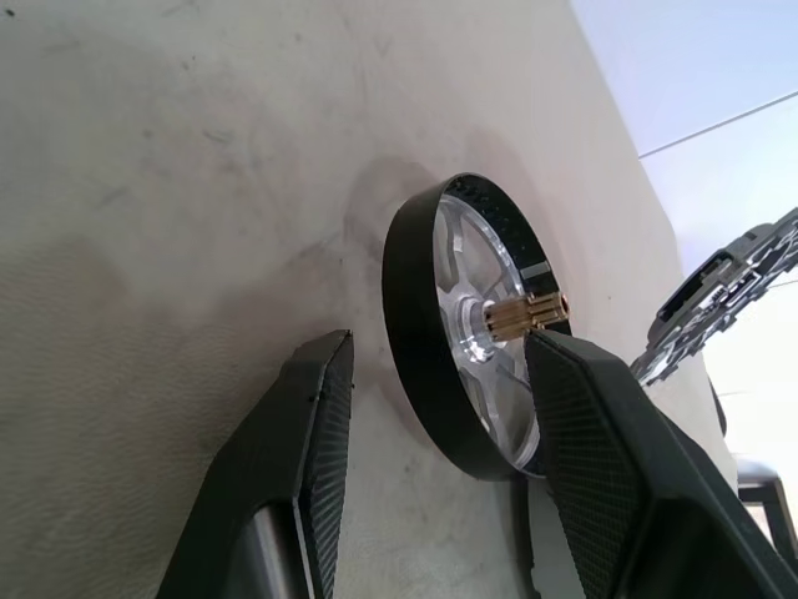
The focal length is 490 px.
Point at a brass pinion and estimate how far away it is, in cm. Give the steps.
Pixel: (524, 313)
Edges: (487, 324), (568, 306)
Size in pixels = sqrt((568 - 487)**2 + (324 - 306)**2) = 83 px
Actual size ~ 2.6 cm
Depth = focal length * actual size / size in pixels = 490 * 2.6 / 83 = 15.3 cm
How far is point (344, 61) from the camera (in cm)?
13.7
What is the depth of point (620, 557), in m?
0.063
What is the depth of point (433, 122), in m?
0.170
